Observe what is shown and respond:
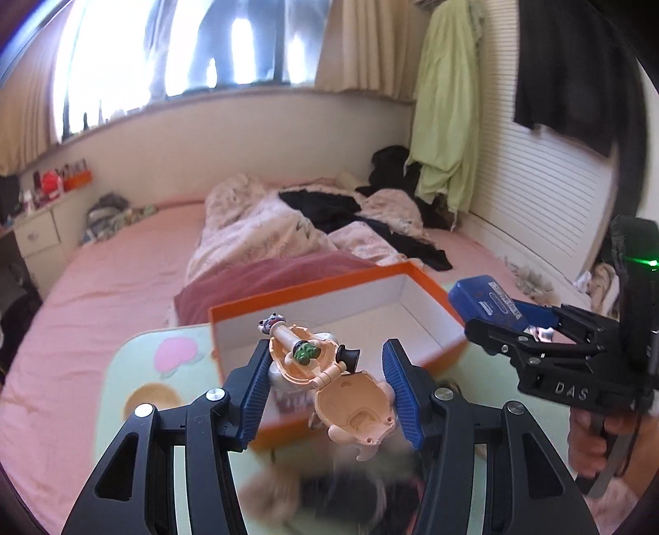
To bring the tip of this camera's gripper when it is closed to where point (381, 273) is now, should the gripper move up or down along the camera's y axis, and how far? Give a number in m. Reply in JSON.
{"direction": "up", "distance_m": 0.042}

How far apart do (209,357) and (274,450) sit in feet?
0.421

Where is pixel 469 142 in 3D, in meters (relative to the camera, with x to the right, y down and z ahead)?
(0.544, -0.529, 0.770)

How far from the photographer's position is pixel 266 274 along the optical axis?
1.245 feet

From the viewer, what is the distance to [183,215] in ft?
3.327

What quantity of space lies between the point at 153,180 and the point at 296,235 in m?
1.018

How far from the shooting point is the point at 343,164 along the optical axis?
4.153ft

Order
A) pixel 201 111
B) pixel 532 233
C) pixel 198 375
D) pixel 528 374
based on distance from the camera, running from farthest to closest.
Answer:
pixel 201 111 > pixel 532 233 > pixel 198 375 > pixel 528 374

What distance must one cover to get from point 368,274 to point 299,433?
0.595 ft

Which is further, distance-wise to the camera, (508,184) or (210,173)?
(210,173)

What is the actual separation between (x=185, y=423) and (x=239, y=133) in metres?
1.283

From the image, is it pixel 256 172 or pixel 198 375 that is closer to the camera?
pixel 198 375

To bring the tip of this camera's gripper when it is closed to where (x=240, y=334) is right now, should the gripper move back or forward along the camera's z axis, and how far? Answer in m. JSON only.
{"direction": "forward", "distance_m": 0.111}

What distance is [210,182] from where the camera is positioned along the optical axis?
44.11 inches

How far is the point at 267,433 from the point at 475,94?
44.56 inches

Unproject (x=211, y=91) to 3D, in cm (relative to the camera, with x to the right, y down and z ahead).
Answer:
(-56.5, -90.1, 87.4)

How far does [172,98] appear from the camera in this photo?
815 millimetres

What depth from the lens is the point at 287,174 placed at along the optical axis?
1217mm

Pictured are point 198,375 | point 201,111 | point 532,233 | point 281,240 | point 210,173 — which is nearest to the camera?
point 198,375

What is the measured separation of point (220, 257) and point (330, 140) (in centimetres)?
99.9

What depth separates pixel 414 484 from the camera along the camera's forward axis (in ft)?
0.448

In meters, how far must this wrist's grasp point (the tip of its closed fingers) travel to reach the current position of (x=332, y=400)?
0.032

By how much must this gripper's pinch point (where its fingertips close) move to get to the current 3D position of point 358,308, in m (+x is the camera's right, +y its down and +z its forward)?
(0.036, 0.001, 0.170)

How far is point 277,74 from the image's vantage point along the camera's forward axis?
0.960 meters

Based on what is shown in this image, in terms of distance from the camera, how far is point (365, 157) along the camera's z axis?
1269mm

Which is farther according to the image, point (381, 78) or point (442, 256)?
point (381, 78)

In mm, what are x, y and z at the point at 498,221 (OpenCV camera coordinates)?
(679, -231, 831)
